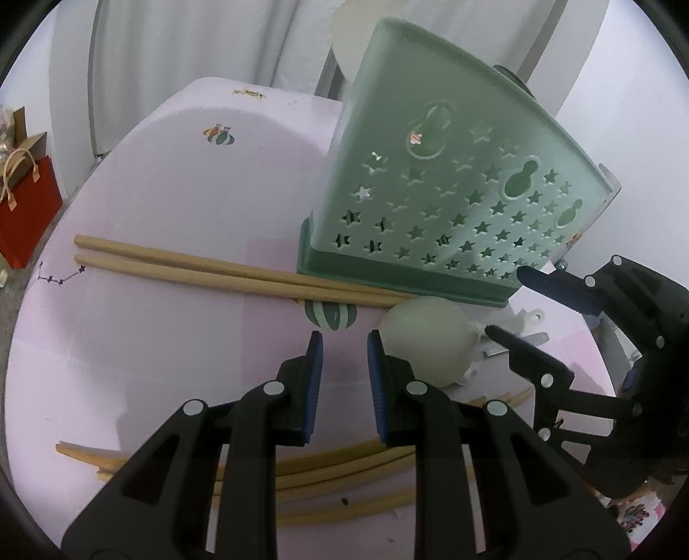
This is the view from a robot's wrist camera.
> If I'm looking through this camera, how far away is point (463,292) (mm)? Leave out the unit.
186
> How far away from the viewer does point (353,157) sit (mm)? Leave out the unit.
104
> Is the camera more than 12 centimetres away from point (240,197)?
yes
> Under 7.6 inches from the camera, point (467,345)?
yes
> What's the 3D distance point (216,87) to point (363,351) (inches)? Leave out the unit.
19.4
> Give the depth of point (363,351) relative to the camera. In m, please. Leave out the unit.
0.146
